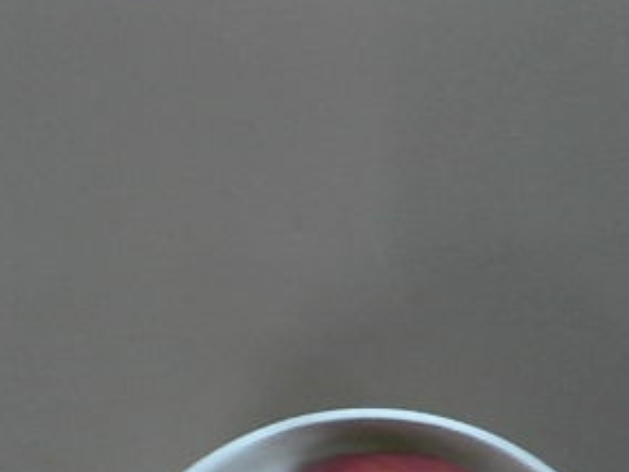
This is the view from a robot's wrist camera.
depth of pixel (223, 81) = 26 cm
camera depth of pixel (145, 178) = 26 cm
lens-to-pixel (263, 101) distance = 26 cm
pixel (226, 197) depth estimate = 26 cm
range pixel (103, 462) to pixel (226, 197) = 7 cm
camera depth of pixel (9, 7) = 26 cm
depth at pixel (191, 396) = 25 cm
